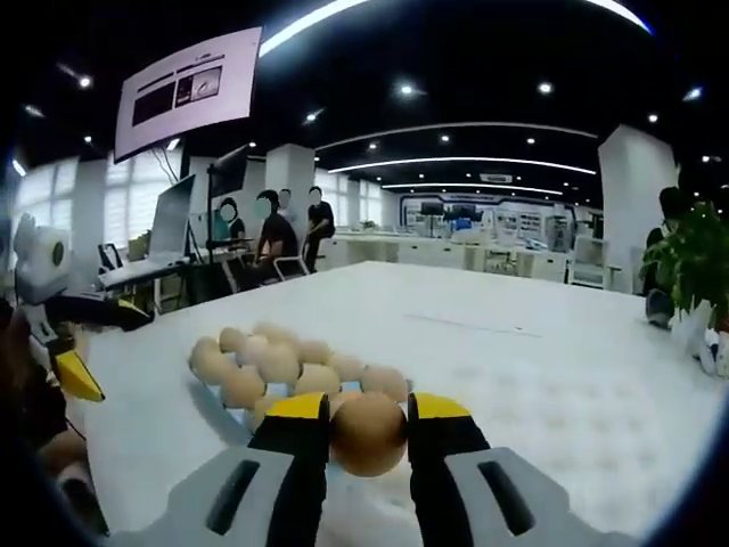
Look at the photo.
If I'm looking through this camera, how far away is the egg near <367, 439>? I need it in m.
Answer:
0.08
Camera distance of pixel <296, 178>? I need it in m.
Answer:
4.06
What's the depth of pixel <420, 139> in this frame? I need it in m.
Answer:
4.07
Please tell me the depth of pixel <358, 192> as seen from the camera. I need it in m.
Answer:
5.62
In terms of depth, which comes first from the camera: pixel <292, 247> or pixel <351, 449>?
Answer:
pixel <351, 449>
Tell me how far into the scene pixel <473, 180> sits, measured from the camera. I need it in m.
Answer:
5.02
